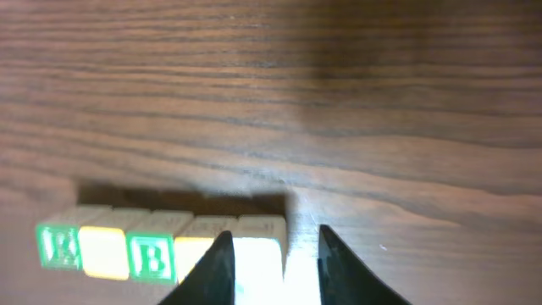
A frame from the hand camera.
Operator: Where is the yellow cube seen at 102,236 left-right relative to the gripper fingers, and how far?
Robot: 9.7 cm left
Operator: What's the approach-axis offset to the yellow cube seen at 102,236 from the fingertips?
Robot: About 5.2 cm
